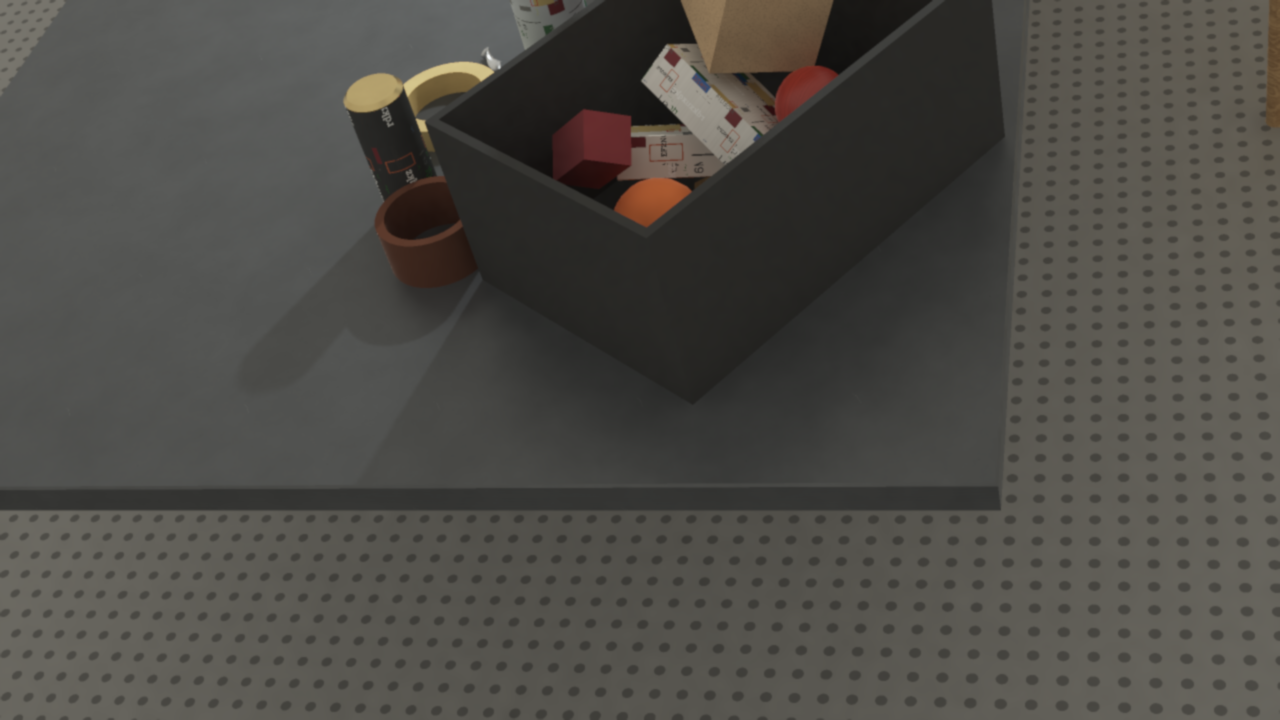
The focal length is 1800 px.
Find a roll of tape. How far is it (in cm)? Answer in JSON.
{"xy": [415, 219], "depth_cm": 159.6}
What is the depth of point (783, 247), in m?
1.379
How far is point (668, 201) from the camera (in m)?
1.442
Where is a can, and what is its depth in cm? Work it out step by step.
Position in the image: (388, 132)
Endpoints: (366, 76), (409, 183)
Size in pixels = sqrt((409 - 366)^2 + (183 - 76)^2) = 115 px
Actual size: about 9.9 cm
Distance from the camera = focal length * actual size / size in pixels = 1800 * 9.9 / 115 = 155.0 cm
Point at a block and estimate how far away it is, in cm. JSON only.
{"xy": [592, 149], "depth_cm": 144.0}
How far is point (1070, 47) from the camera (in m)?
2.705
